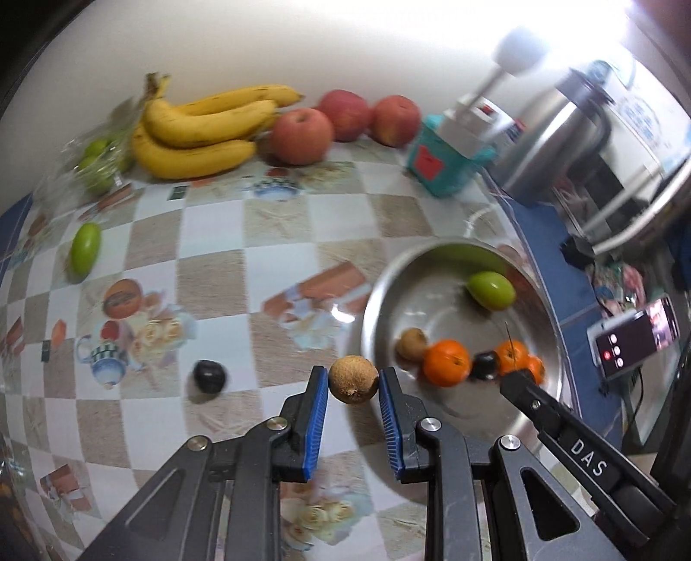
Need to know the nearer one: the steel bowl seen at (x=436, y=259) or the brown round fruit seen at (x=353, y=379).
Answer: the brown round fruit
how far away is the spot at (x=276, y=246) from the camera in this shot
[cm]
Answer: around 23.3 cm
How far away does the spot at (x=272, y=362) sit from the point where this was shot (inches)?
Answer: around 7.8 in
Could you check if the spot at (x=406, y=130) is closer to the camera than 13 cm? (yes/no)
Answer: no
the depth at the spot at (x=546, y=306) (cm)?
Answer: around 24.4 cm
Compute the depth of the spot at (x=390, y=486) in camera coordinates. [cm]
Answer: around 17.9 cm
